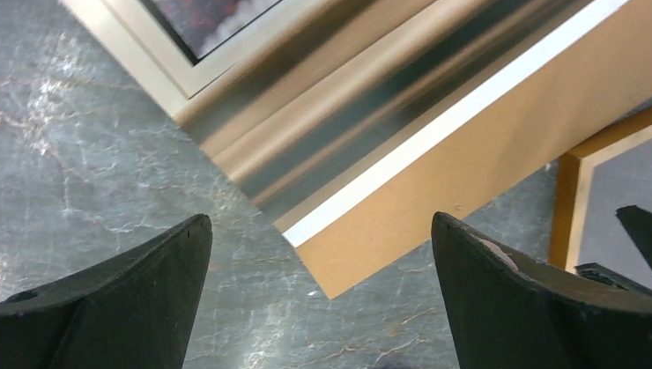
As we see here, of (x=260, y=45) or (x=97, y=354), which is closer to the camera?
(x=97, y=354)

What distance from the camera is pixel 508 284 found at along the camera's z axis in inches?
3.44

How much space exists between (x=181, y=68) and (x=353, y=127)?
0.102 metres

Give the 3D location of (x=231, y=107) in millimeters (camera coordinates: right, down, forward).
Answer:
(-49, -41, 198)

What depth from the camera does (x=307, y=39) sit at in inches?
7.71

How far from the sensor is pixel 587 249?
40.5 cm

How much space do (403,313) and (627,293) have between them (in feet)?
0.926

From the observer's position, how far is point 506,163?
292 mm

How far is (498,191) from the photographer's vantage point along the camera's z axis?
0.304m

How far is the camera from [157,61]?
0.576 feet

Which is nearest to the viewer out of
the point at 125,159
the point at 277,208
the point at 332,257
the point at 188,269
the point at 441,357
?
the point at 188,269

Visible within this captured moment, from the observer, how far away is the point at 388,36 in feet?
0.691

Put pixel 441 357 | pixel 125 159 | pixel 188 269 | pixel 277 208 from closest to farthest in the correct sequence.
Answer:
pixel 188 269 → pixel 125 159 → pixel 277 208 → pixel 441 357

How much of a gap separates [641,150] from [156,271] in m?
0.431

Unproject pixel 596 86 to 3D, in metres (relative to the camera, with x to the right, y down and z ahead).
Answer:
(0.207, -0.075, 0.287)

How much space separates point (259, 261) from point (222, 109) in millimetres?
109

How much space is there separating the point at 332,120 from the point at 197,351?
19.3cm

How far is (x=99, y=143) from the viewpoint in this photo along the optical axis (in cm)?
18.8

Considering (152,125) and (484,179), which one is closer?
(152,125)

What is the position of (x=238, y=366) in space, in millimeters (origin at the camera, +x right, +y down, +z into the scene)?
(-68, 142, 299)

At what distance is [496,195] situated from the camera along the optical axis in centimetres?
30.5

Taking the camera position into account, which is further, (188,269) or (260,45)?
(260,45)

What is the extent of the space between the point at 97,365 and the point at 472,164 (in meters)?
0.260
